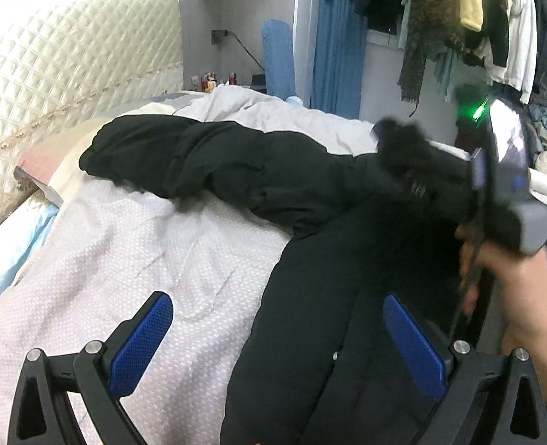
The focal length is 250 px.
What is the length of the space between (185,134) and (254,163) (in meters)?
0.143

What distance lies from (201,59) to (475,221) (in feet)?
4.540

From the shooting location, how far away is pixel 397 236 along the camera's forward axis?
0.294 meters

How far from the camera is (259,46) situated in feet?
3.775

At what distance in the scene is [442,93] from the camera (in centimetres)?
125.0

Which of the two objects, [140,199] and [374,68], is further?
[374,68]

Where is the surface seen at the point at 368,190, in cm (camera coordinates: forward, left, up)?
(38.0, -15.1, 5.0)

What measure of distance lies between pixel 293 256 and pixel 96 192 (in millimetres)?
327

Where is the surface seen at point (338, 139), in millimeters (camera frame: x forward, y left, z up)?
(643, -177, 225)

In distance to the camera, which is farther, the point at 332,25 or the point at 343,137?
the point at 332,25

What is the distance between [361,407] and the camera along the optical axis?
138 millimetres

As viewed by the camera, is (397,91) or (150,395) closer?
(150,395)

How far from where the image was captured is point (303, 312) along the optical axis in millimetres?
214

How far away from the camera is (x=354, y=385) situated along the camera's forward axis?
0.154 meters

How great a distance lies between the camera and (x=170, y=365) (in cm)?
18.0

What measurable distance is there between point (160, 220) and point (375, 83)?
2156mm

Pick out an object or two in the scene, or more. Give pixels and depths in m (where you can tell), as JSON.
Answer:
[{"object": "white textured cover", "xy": [152, 256], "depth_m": 0.275}, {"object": "blue curtain", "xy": [336, 55], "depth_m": 1.653}, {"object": "quilted cream headboard", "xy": [46, 80]}, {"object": "large black puffer jacket", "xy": [324, 292], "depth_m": 0.232}]

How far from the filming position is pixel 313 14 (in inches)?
50.67
